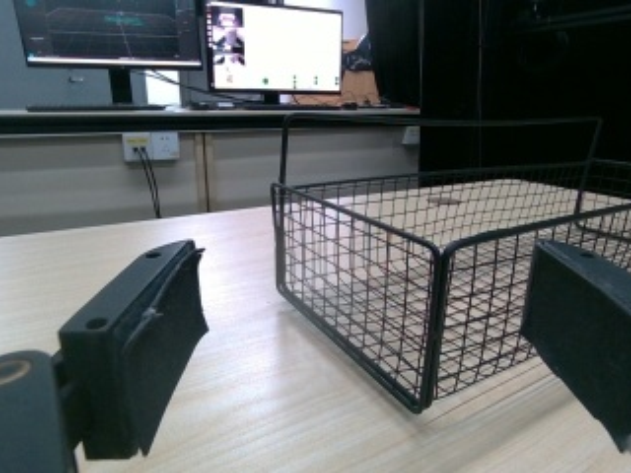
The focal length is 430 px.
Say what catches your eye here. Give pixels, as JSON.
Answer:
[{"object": "basket", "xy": [434, 296]}]

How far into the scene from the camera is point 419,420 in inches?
7.59

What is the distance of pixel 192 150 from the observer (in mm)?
1052

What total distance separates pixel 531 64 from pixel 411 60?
0.379m

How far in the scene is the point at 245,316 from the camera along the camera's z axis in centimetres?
28.8

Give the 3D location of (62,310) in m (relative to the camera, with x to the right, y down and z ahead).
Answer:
(-0.173, 0.051, 0.293)

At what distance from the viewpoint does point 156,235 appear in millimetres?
444

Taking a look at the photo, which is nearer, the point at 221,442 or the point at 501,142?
the point at 221,442

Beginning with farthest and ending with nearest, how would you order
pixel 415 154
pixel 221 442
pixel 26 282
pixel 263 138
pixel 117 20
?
pixel 415 154 > pixel 263 138 > pixel 117 20 > pixel 26 282 > pixel 221 442

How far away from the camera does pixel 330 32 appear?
1130 millimetres

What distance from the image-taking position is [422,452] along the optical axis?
17.6 centimetres

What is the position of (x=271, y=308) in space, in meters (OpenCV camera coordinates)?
(-0.031, 0.050, 0.299)

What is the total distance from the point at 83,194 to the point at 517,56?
113.9 cm

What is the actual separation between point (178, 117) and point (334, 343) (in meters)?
0.858

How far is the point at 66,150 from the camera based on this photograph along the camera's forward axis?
947 mm

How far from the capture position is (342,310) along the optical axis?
29.2 centimetres

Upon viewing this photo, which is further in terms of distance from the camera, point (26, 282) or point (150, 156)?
point (150, 156)

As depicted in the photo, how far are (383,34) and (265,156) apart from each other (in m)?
0.618
